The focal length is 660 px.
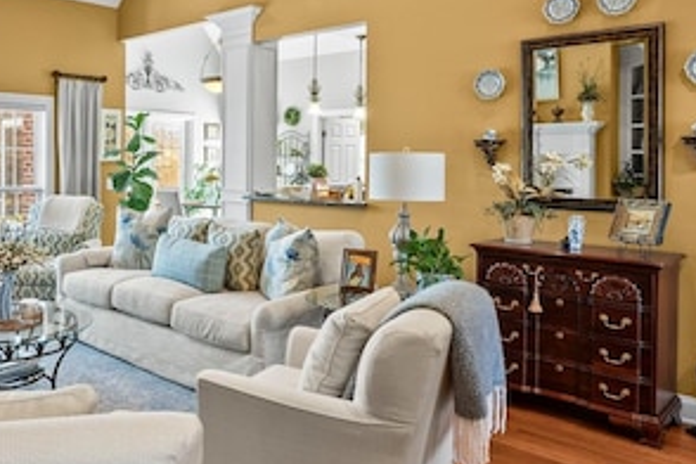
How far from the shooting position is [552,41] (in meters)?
4.36

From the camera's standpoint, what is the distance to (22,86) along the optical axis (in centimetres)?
609

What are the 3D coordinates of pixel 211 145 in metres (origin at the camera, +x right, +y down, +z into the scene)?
(-2.12, -1.34, 9.95)

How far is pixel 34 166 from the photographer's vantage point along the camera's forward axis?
635 centimetres

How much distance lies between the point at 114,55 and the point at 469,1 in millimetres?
4196

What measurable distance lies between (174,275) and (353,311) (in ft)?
7.47

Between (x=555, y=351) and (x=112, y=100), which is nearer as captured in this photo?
(x=555, y=351)

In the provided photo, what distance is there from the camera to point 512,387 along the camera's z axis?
4.16 meters

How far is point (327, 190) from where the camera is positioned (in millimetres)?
5928

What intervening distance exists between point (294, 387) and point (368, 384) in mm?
526

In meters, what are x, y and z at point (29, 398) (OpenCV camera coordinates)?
(-0.71, 0.38, 1.39)

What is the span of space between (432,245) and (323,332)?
4.42 feet

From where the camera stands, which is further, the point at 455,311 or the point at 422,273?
the point at 422,273

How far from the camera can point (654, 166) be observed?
4.19 meters

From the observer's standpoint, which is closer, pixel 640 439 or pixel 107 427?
pixel 107 427

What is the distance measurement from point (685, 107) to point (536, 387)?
5.69 feet

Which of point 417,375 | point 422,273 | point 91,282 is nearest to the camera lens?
point 417,375

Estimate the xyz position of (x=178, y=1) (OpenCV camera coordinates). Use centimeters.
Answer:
(-173, -237, 643)

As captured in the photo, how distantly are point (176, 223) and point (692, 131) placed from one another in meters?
3.08

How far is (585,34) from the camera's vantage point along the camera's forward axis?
427cm

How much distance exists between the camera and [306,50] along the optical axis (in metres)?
9.51

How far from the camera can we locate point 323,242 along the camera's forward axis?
4072 millimetres

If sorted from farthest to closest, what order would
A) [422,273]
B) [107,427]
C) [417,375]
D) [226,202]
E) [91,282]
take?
[226,202]
[91,282]
[422,273]
[417,375]
[107,427]
